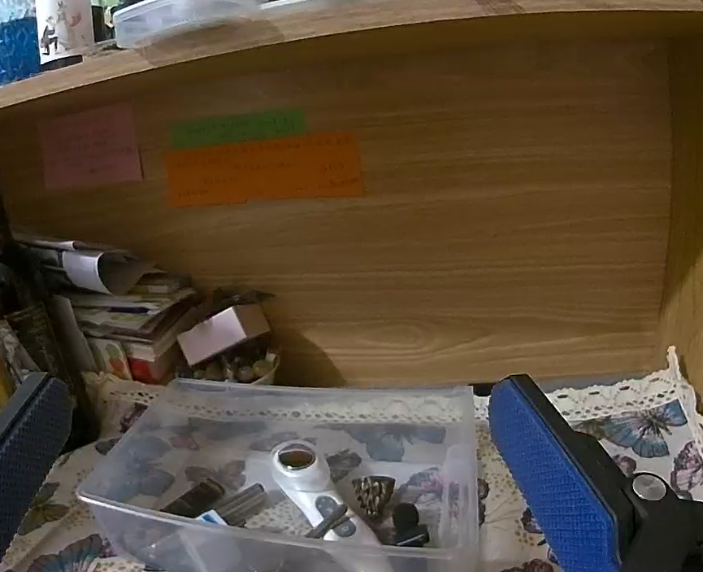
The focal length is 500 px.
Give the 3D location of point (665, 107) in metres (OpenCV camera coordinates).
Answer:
(0.311, -0.160, 0.396)

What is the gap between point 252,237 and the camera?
1.689ft

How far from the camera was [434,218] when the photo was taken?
47.8 centimetres

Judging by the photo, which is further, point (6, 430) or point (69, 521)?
point (69, 521)

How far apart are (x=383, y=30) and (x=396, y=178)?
234mm

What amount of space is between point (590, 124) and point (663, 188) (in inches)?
4.06

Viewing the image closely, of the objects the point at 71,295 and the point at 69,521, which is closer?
the point at 69,521

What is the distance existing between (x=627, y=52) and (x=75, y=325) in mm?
590

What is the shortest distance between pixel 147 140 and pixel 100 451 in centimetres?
32.6

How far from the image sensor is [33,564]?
28.8cm

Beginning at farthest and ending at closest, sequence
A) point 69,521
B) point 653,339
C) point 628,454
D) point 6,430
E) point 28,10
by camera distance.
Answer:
point 653,339
point 628,454
point 69,521
point 28,10
point 6,430

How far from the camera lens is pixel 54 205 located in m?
0.537

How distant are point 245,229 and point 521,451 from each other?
0.448 metres

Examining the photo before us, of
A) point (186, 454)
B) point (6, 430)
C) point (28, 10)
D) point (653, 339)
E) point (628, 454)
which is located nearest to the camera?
point (6, 430)

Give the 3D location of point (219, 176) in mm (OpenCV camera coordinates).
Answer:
(-135, -112, 495)

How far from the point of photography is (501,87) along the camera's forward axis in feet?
1.379

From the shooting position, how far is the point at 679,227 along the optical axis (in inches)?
16.25

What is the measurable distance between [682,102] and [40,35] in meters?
0.540

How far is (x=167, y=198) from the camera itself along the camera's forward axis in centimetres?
51.2

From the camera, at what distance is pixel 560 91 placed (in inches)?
16.23

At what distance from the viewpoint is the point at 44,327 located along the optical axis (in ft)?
1.299

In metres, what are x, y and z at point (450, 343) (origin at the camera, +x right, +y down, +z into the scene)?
(0.106, 0.062, 0.525)

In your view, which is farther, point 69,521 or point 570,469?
point 69,521
